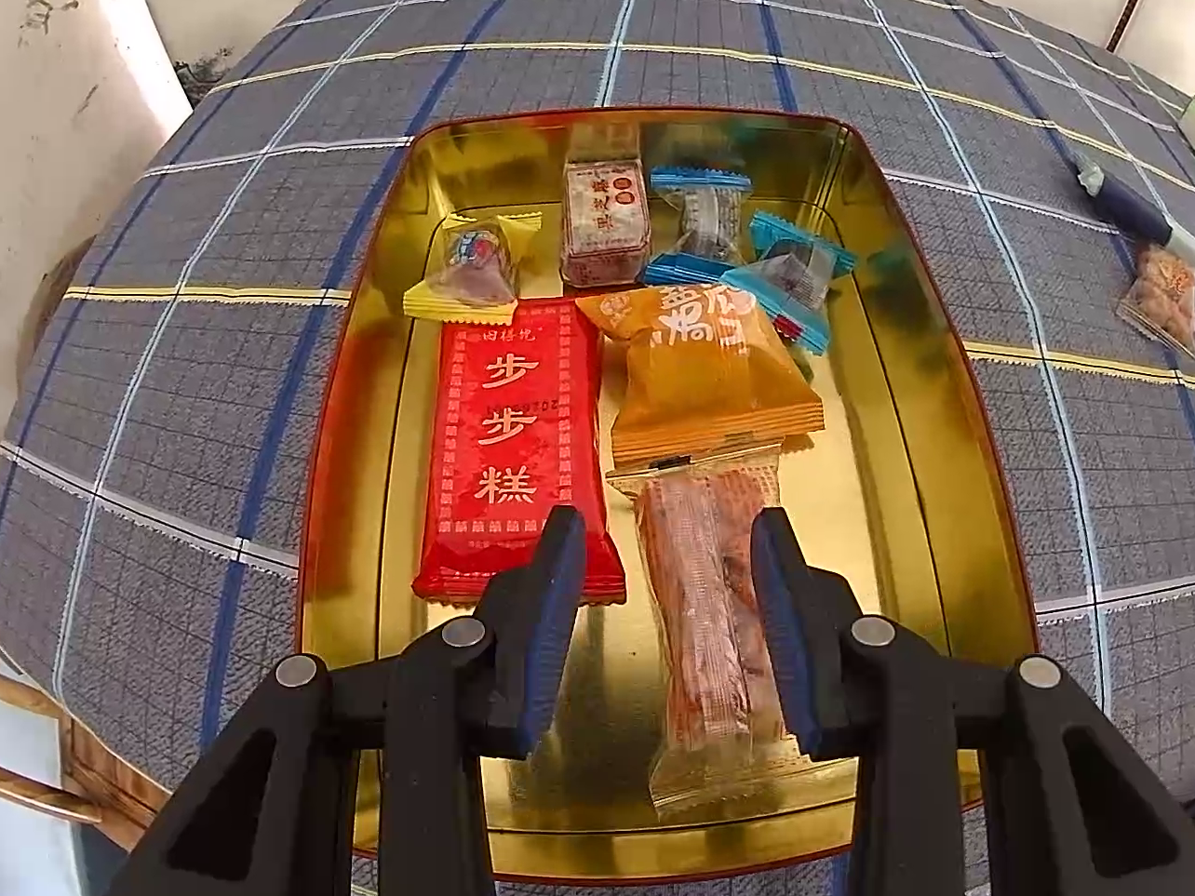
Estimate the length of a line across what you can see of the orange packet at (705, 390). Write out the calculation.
Real span ≈ 5.1 cm
Edge pixels: (686, 286), (717, 449)
Apparent span = sqrt((717 - 686)^2 + (449 - 286)^2) = 166 px
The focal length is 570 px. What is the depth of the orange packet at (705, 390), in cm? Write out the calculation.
Distance from the camera = focal length * real span / apparent span = 570 * 5.1 / 166 = 17.5 cm
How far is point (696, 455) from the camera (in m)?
0.173
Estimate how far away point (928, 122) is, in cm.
30.7
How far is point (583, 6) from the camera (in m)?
0.364
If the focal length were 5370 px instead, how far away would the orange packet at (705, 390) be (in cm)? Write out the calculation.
Distance from the camera = focal length * real span / apparent span = 5370 * 5.1 / 166 = 165.0 cm
